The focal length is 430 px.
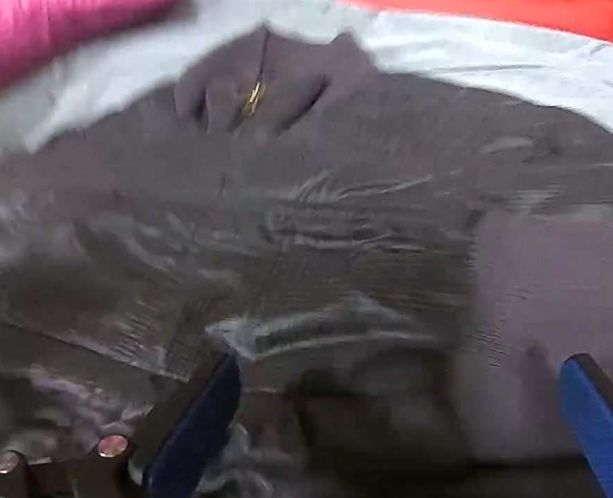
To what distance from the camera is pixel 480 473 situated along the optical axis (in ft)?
0.371

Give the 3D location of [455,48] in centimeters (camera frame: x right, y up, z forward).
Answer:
(12.7, 18.0, 33.8)

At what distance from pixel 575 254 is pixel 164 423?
0.153 meters

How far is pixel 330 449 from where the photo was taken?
130 mm

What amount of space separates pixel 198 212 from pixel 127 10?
27.2cm

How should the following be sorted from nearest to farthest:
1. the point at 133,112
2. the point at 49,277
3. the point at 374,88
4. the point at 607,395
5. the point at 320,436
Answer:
the point at 607,395
the point at 320,436
the point at 49,277
the point at 374,88
the point at 133,112

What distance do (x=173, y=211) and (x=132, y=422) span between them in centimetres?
12.0

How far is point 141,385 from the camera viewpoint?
164 millimetres

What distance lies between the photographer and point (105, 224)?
0.241 m

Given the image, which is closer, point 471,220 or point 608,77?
point 471,220

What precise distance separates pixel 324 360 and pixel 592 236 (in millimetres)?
118

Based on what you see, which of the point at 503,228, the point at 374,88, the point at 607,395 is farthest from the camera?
the point at 374,88

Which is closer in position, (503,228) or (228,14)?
(503,228)

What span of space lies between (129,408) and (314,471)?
3.18 inches

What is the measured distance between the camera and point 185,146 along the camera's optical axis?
0.908 ft

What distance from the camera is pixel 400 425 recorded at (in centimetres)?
13.0

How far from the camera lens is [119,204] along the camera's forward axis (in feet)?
0.825

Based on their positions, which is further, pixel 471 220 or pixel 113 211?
pixel 113 211

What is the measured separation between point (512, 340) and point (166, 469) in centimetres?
11.8

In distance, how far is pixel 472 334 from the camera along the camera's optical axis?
0.472ft

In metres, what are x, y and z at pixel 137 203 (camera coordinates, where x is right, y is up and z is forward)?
(-0.104, 0.026, 0.247)

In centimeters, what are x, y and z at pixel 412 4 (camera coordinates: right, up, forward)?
(11.5, 29.1, 44.1)

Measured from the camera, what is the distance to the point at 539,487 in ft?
0.338
